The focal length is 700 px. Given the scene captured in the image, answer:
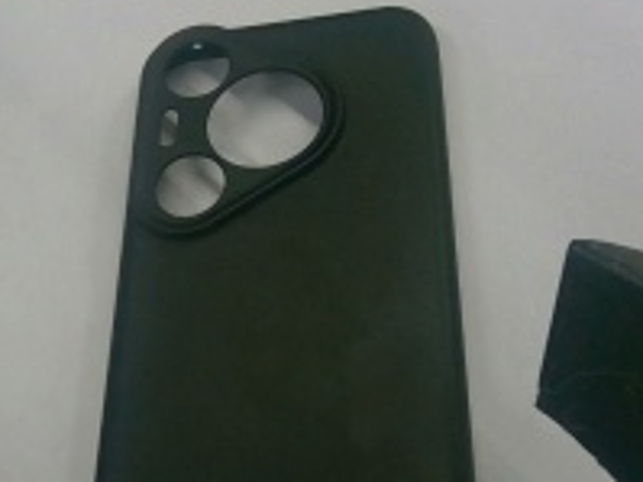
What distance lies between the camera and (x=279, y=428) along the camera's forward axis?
14.4cm

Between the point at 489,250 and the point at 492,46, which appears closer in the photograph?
the point at 489,250

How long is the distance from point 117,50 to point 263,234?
8.6cm

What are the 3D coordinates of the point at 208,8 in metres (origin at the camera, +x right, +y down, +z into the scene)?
(-0.035, -0.070, 0.212)

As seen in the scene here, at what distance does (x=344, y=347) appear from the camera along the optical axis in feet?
0.50

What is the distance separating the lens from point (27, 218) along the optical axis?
185 mm

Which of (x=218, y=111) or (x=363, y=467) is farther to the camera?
(x=218, y=111)

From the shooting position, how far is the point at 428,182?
0.546 feet

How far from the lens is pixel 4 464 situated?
0.15m

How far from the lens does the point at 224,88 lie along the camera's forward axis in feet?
0.62

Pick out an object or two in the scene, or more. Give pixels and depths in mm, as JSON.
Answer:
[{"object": "black phone case", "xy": [292, 370], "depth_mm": 150}]

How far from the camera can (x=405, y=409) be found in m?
0.14

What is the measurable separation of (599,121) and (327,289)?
7.6 cm

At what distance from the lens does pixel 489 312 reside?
16.2 cm

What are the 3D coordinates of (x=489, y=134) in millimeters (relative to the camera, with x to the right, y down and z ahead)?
(39, -25, 183)

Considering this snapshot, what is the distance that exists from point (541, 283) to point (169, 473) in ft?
0.29

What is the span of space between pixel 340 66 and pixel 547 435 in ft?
0.33

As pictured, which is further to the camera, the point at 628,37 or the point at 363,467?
the point at 628,37
